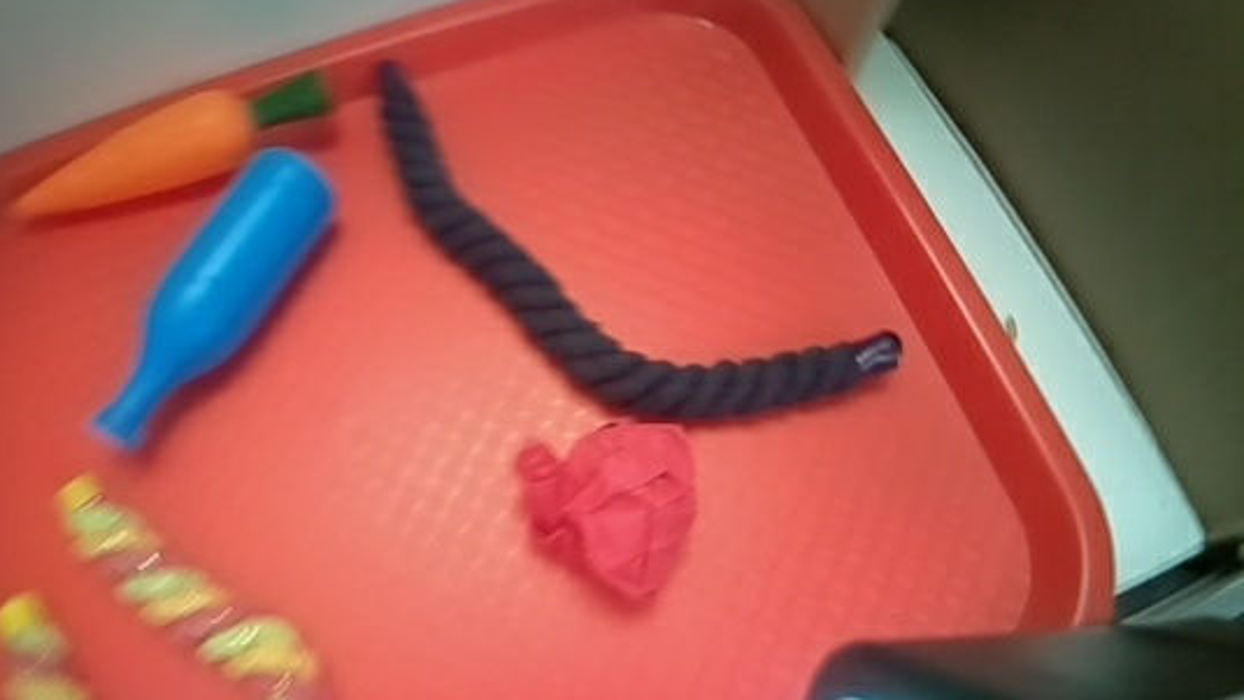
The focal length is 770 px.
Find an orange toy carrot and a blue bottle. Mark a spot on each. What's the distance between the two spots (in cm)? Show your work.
Orange toy carrot: pixel (201, 136), depth ≈ 27.6 cm
Blue bottle: pixel (238, 266), depth ≈ 25.1 cm
Gap across the image ≈ 6.0 cm
Depth gap = 27.6 - 25.1 = 2.5 cm
Total distance = √(gap across the image² + depth gap²) = √(6.0² + 2.5²) = 6.5 cm
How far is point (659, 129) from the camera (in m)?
0.290
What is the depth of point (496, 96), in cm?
29.7
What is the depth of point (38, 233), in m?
0.283
